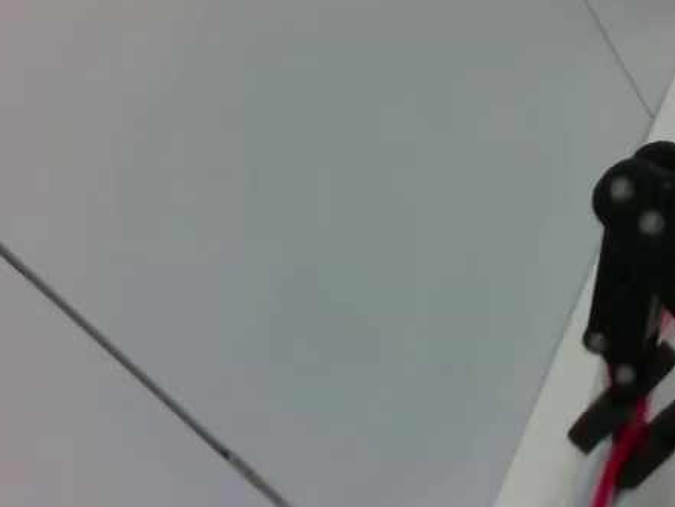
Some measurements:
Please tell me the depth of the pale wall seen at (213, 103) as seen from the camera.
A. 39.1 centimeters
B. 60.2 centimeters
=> A
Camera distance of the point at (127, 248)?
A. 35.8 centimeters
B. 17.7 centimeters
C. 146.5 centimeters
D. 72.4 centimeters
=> A
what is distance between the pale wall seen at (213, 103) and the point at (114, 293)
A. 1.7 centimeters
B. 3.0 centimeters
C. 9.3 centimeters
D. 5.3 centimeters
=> C
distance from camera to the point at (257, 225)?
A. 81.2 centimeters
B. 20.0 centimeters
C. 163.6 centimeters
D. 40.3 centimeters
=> D
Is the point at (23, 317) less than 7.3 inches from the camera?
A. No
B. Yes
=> A
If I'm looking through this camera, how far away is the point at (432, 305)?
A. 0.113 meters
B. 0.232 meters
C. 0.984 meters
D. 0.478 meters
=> D
